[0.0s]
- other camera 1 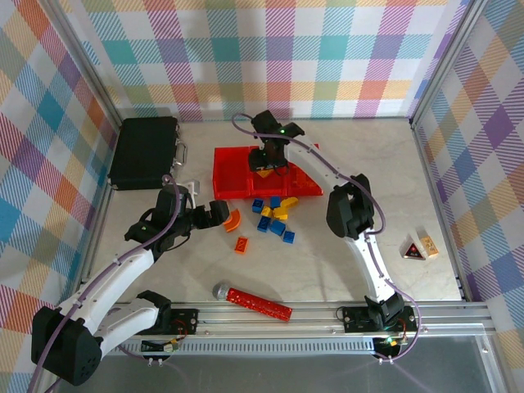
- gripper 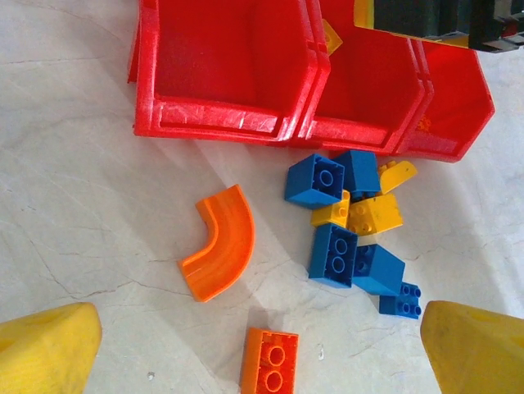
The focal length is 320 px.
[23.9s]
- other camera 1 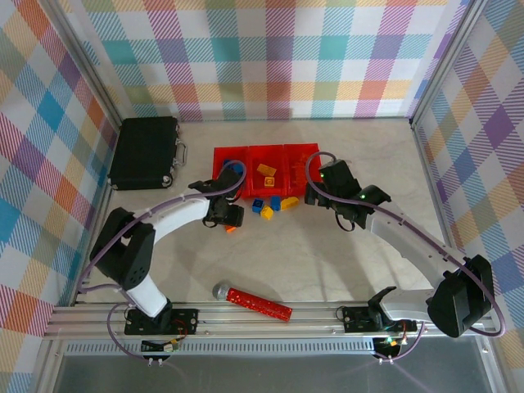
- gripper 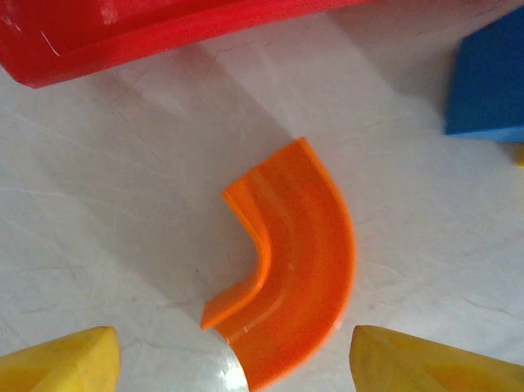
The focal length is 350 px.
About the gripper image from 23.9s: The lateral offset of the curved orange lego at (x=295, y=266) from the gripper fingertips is 2.1 centimeters to the right.
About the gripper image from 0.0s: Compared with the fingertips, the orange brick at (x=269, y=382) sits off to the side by 0.8 centimeters to the right.
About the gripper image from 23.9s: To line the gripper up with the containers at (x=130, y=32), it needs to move 2.7 centimeters to the left.
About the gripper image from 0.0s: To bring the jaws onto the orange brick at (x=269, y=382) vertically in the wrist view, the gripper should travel 13.9 centimeters down.
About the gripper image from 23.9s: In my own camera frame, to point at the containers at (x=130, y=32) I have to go up.
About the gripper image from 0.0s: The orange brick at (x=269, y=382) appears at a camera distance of 22.2 centimeters.
